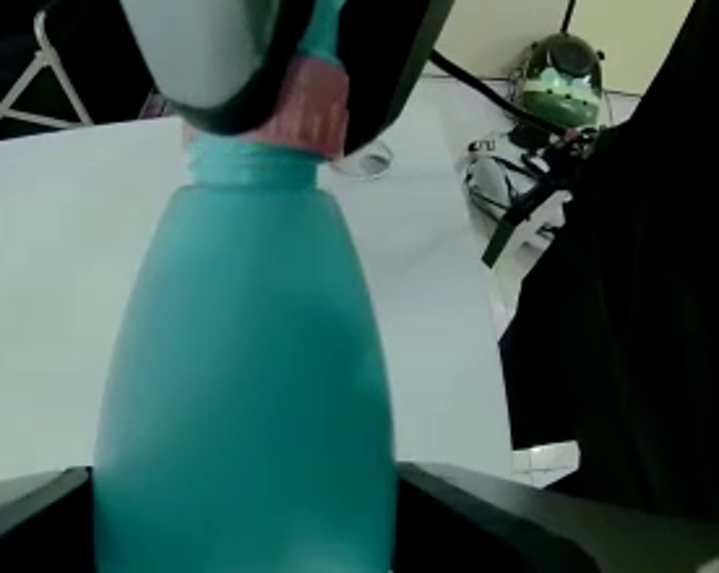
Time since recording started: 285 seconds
Checking: how far is the surface at column 397, row 191 from my camera right now in cm? Roughly is fine.
Answer:
37 cm
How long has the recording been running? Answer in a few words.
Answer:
285 seconds
For this image, determine the depth of the teal spray bottle seen at column 248, row 405. (in cm) Roughly is fine.
Answer:
6 cm
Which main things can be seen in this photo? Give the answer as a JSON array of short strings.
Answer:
["teal bottle with reddish collar", "white table", "gripper jaws", "dark clothing or fabric", "green and black device on the floor", "black cable or hose", "white metal legs"]
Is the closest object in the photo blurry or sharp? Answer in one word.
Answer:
Blurry
Estimate the distance between the camera and the surface at column 287, row 235. (in cm) Roughly is fine.
Answer:
6 cm
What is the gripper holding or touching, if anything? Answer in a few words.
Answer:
A teal plastic bottle
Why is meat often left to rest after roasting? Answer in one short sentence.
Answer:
Resting helps the meat keep its juices when it is cut.
The surface at column 141, row 566 and the surface at column 19, row 368: which is further from the camera?
Answer:
the surface at column 19, row 368
